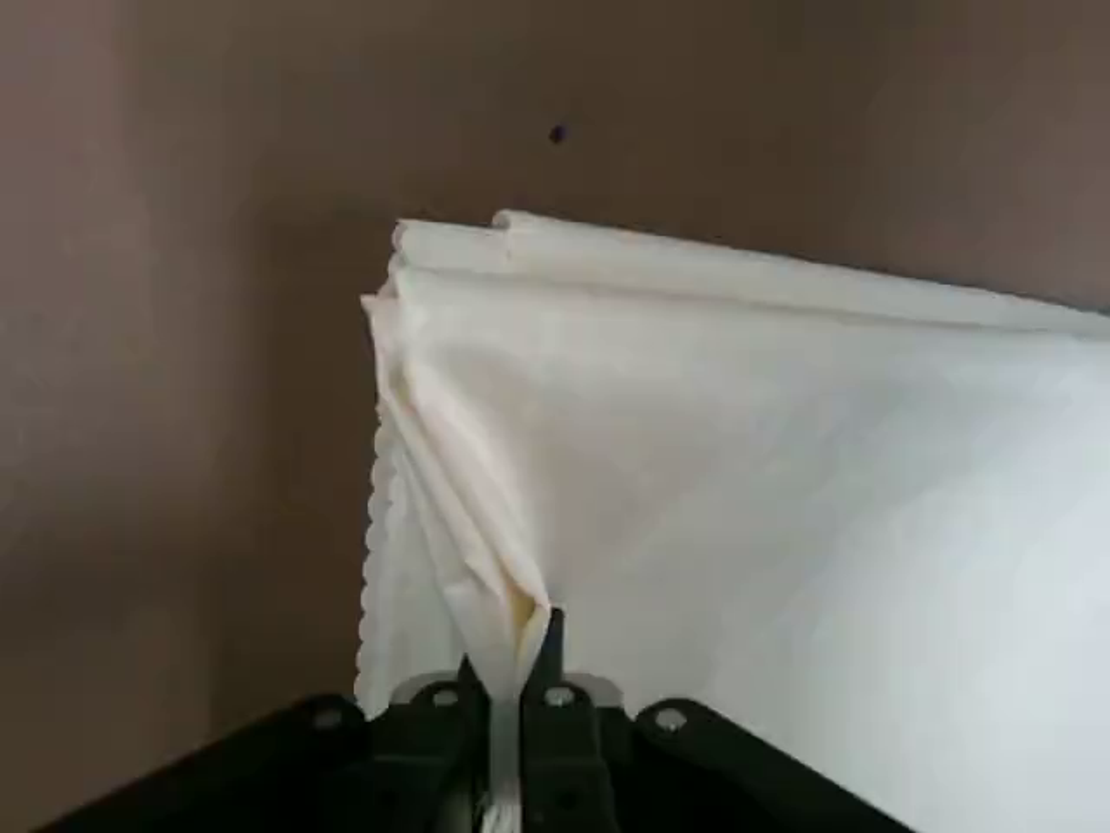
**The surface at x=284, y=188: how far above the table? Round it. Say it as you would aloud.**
Zero centimetres.

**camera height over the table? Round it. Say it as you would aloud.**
Fifteen centimetres.

